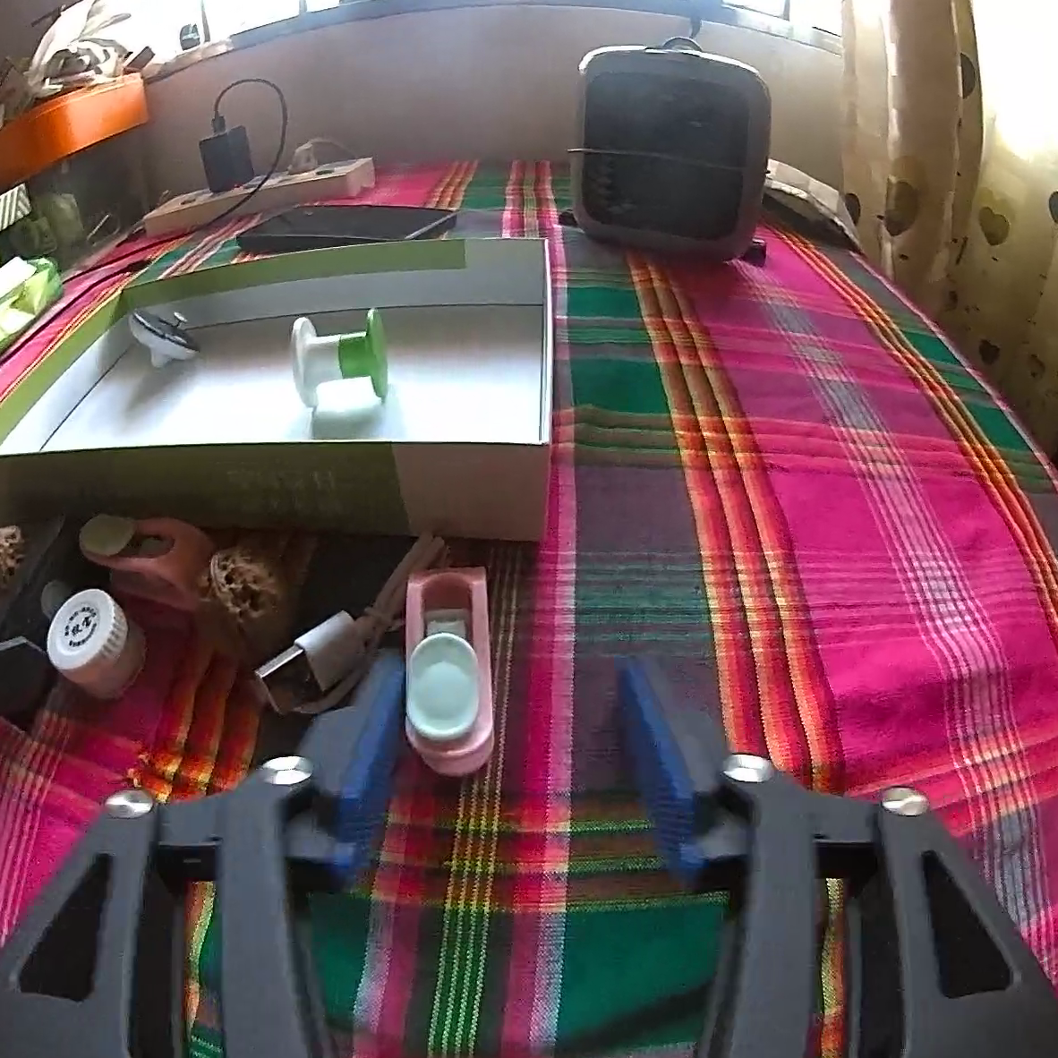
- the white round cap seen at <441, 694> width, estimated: 1.4 centimetres
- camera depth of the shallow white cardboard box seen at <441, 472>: 13.2 centimetres
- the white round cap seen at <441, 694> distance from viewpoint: 10.4 centimetres
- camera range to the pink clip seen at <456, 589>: 12.2 centimetres
